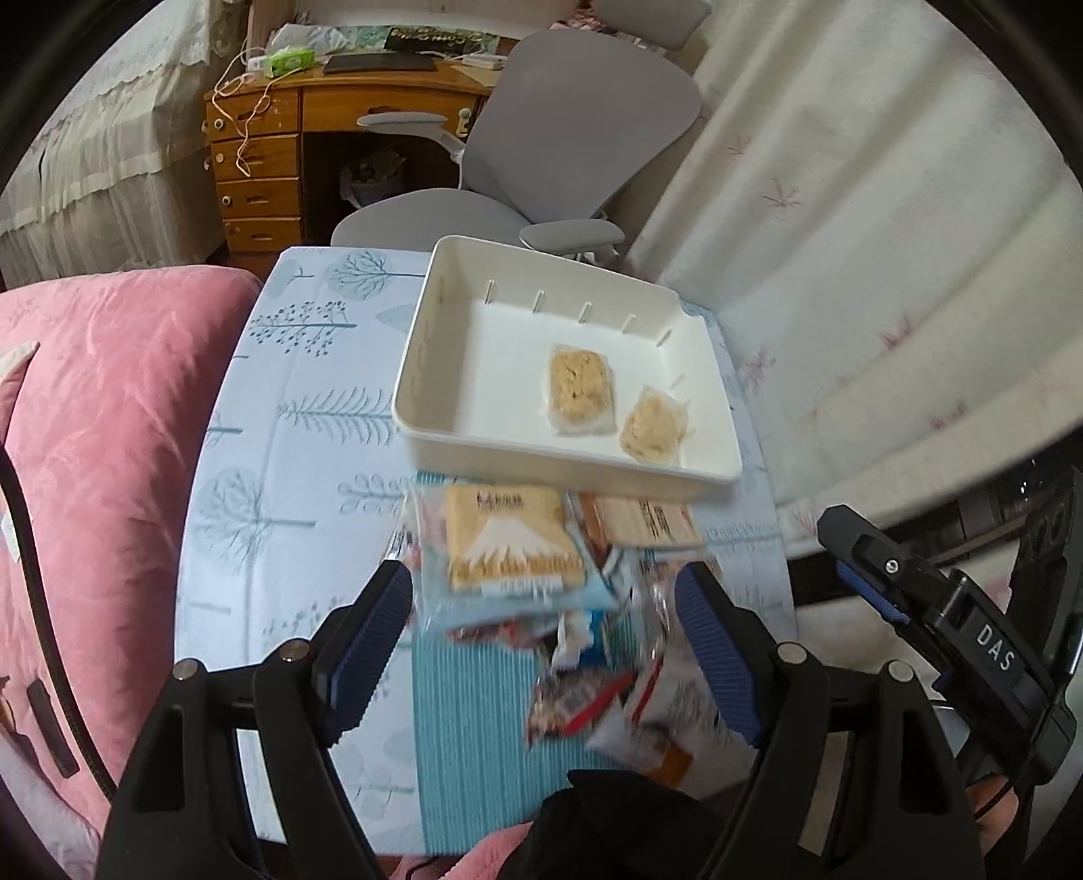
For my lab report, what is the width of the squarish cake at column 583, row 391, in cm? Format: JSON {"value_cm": 7}
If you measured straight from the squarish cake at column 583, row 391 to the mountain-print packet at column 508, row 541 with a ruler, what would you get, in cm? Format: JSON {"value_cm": 18}
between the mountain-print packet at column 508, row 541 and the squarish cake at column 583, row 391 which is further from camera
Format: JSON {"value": "squarish cake"}
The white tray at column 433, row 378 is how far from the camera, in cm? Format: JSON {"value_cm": 40}
